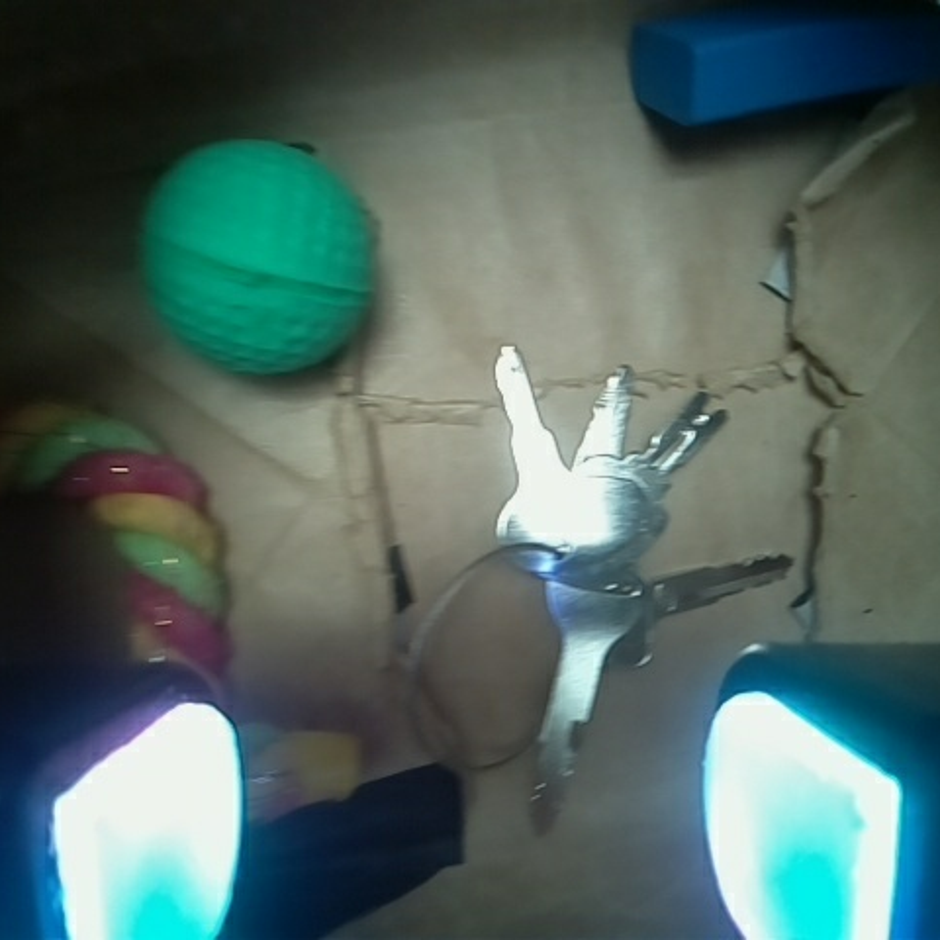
Determine the physical width of the green ball at (259, 255).
A. 20 mm
B. 10 mm
C. 5 mm
D. 38 mm
D

Which of the two, the green ball at (259, 255) or the silver keys at (582, 521), is further from the camera?
A. the green ball
B. the silver keys
B

Range to the blue block at (776, 61)?
A. 48 mm
B. 116 mm
C. 75 mm
D. 31 mm
B

